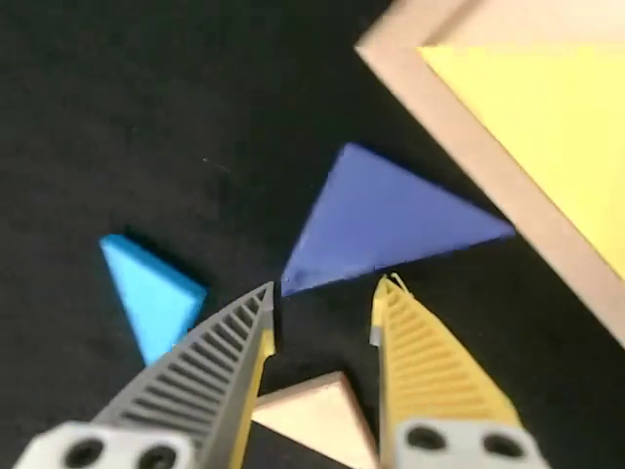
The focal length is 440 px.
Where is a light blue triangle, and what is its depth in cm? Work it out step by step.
Pixel: (151, 289)
Opposite edges: (121, 302), (195, 274)
Apparent span = sqrt((195 - 121)^2 + (302 - 274)^2) = 79 px
Physical span ≈ 2.3 cm
Distance = focal length * physical span / apparent span = 440 * 2.3 / 79 = 12.8 cm
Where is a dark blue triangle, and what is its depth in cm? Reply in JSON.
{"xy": [391, 220], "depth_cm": 12.3}
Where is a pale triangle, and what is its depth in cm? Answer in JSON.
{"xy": [312, 421], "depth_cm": 13.4}
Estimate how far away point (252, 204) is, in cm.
13.0
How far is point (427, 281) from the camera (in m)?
0.126
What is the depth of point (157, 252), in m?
0.140
